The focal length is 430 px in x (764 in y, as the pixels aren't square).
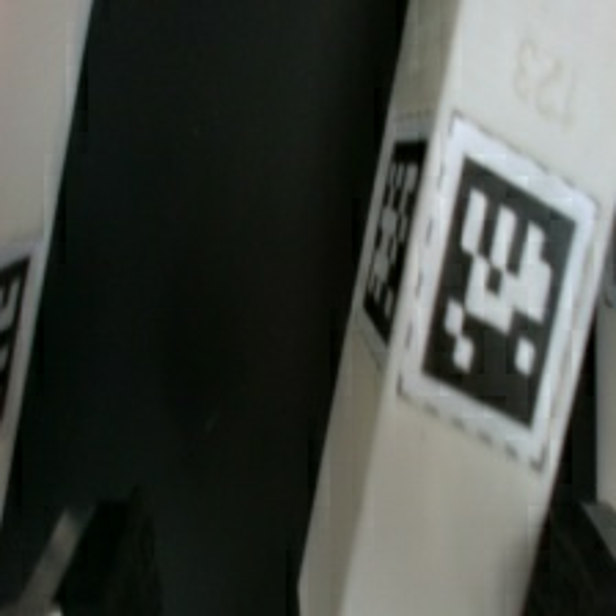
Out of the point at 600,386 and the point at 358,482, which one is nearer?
the point at 358,482

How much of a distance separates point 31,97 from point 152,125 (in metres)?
0.022

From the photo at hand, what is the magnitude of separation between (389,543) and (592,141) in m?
0.048

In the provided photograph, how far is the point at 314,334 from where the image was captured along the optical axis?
97 millimetres

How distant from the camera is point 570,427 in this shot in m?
0.105

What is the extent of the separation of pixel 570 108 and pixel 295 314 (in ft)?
0.182

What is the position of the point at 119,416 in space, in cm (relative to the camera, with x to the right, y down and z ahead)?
(-4.2, 1.4, 9.6)

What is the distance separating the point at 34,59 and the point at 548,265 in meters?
0.093

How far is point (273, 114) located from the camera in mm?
92

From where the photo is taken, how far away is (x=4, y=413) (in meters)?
0.090

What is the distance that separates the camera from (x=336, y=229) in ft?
0.312

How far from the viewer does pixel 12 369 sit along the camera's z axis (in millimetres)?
90

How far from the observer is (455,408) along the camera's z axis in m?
0.070

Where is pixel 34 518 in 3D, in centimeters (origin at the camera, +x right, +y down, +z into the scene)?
(-6.1, 2.7, 9.6)

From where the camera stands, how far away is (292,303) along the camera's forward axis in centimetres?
9.6

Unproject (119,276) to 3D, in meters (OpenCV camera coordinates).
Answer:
(-0.041, -0.003, 0.092)

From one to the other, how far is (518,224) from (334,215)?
3.9 centimetres

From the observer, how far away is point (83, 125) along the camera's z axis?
88 millimetres

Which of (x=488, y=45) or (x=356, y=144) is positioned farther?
(x=356, y=144)

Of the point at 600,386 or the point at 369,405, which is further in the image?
the point at 600,386

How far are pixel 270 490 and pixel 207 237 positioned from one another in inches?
1.40
